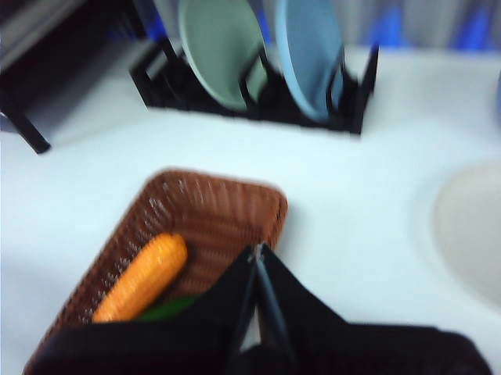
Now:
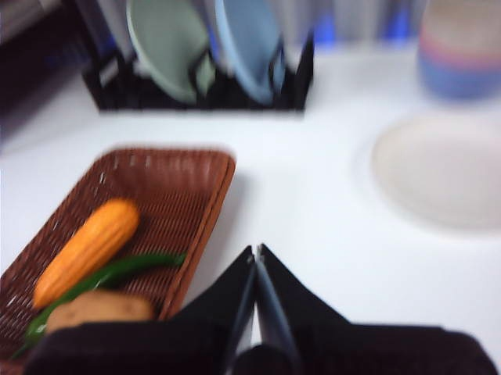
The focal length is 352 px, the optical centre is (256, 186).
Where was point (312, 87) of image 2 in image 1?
[371, 100]
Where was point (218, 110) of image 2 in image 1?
[268, 120]
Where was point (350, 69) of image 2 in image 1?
[414, 80]
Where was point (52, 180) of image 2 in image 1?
[101, 184]
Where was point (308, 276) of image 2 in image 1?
hidden
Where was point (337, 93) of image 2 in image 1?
[397, 111]
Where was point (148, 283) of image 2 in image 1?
hidden
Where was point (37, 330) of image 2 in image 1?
out of view
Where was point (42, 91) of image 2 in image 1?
[88, 72]
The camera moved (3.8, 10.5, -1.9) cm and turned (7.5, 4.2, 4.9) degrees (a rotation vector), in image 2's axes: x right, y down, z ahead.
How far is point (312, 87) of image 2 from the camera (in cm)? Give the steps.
In image 1: (371, 100)
Lens distortion: small
Corrected for the turn = (371, 100) rotated by (-7.5, -4.2, -4.9) degrees = (335, 141)
Shift in y = 141 - 87 = 54 px
Pixels from centre = 141 - 186 = -45 px
Depth = (focal length * move down - pixels from centre * move ahead) / shift = (352 * 10.5 - (-45) * (-1.9)) / 54 = (3696 - 85.5) / 54 = 3610.5 / 54 = 66.9 cm
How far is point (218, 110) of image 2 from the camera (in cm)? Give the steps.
In image 1: (268, 120)
Lens distortion: small
Corrected for the turn = (268, 120) rotated by (-7.5, -4.2, -4.9) degrees = (239, 167)
Shift in y = 167 - 110 = 57 px
Pixels from centre = 167 - 186 = -19 px
Depth = (focal length * move down - pixels from centre * move ahead) / shift = (352 * 10.5 - (-19) * (-1.9)) / 57 = (3696 - 36.1) / 57 = 3659.9 / 57 = 64.2 cm
